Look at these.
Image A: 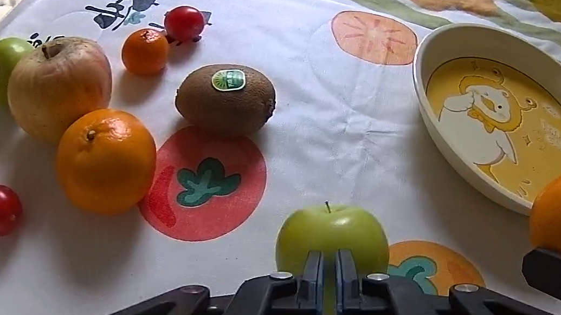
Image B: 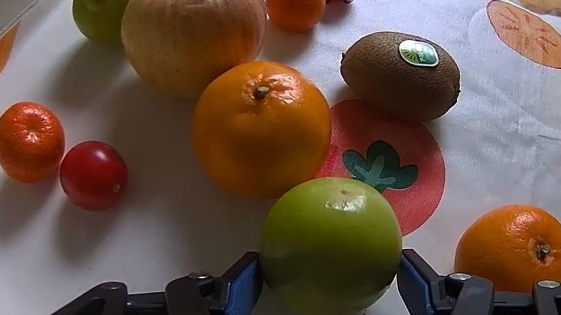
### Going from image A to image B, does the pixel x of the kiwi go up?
yes

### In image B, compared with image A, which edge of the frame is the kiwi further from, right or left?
left

